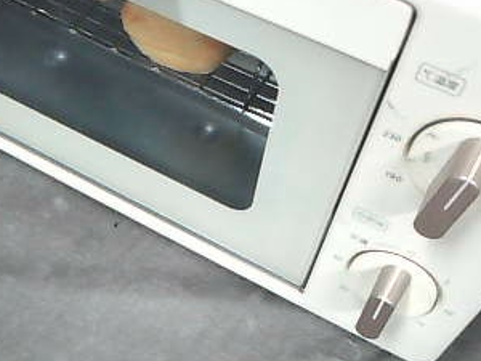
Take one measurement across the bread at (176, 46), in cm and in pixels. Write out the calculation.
Physical size: about 4.2 cm
Edge pixels: (123, 23), (218, 65)
Size in pixels = sqrt((218 - 123)^2 + (65 - 23)^2) = 104 px
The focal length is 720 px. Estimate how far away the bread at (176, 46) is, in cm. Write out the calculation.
Distance = focal length * physical size / size in pixels = 720 * 4.2 / 104 = 29.1 cm
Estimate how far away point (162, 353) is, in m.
0.36
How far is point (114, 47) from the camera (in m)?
0.43
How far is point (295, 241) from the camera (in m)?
0.31
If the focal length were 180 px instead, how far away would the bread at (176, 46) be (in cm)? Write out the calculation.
Distance = focal length * physical size / size in pixels = 180 * 4.2 / 104 = 7.3 cm
